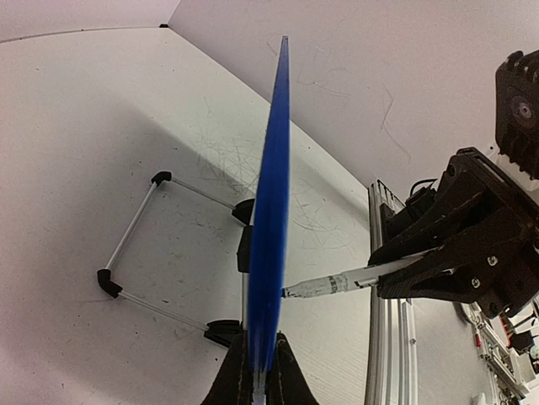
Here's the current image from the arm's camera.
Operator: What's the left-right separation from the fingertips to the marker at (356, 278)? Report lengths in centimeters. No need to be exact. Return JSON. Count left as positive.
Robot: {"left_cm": -4}
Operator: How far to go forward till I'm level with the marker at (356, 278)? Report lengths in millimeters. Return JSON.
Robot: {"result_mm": 35}
